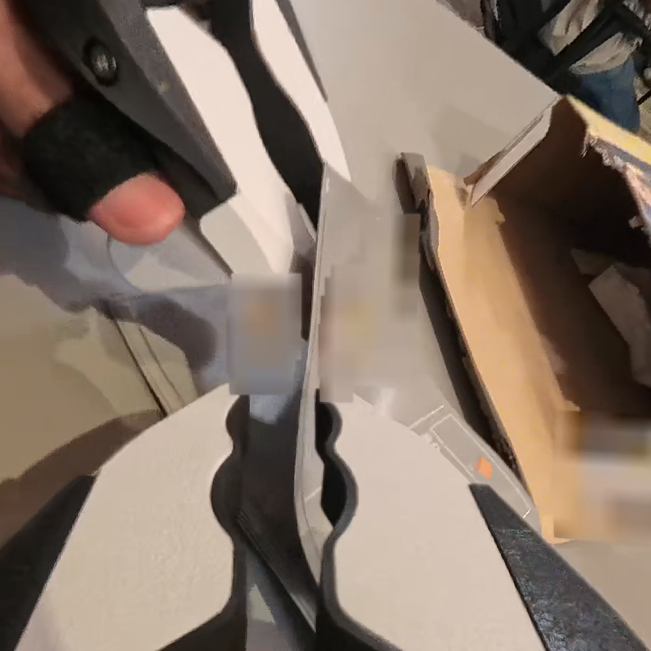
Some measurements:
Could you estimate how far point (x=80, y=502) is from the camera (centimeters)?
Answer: The camera is 8.1 cm from point (x=80, y=502).
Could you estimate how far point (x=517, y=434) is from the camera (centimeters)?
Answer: The camera is 30.6 cm from point (x=517, y=434).
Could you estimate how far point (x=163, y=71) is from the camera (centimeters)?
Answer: The camera is 12.6 cm from point (x=163, y=71).
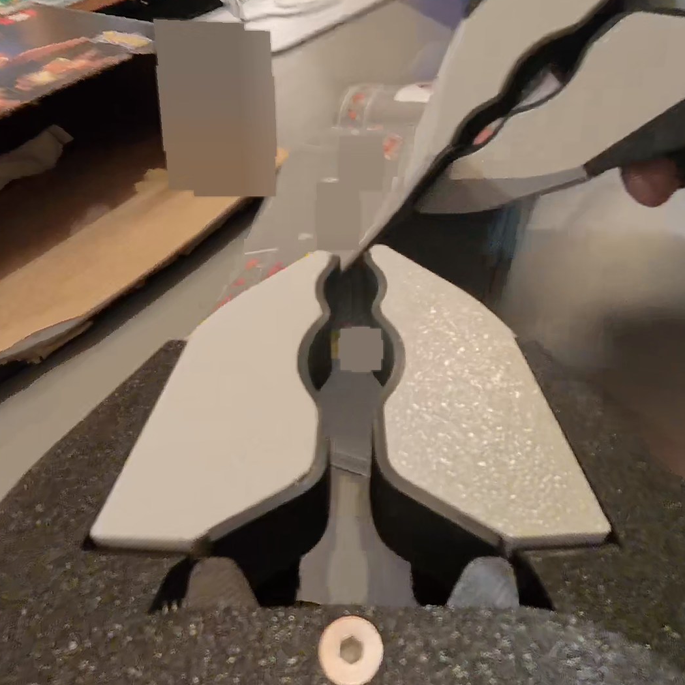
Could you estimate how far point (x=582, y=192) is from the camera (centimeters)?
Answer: The camera is 25.9 cm from point (x=582, y=192).
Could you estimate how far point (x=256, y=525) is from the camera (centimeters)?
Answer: The camera is 6.9 cm from point (x=256, y=525).
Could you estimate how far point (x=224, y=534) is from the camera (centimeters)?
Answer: The camera is 6.7 cm from point (x=224, y=534).
